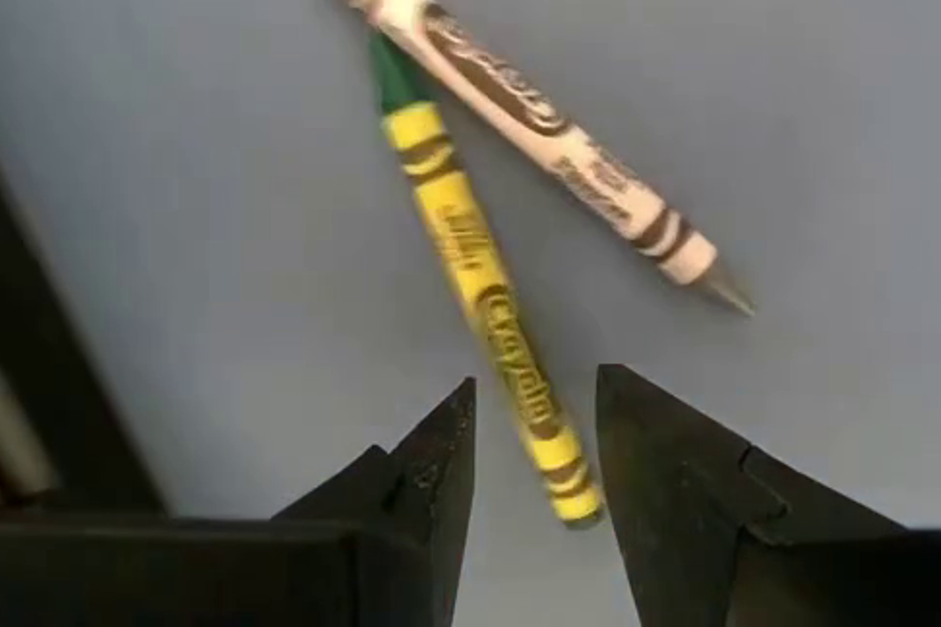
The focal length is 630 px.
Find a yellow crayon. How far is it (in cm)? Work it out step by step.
Position in the image: (415, 132)
Edge pixels: (375, 38), (584, 525)
Size in the image = sqrt((584 - 375)**2 + (525 - 38)**2) = 530 px
Actual size ~ 9.3 cm
Depth = focal length * actual size / size in the image = 630 * 9.3 / 530 = 11.1 cm
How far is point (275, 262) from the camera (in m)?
0.118
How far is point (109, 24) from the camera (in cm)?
11.0
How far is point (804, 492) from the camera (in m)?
0.063
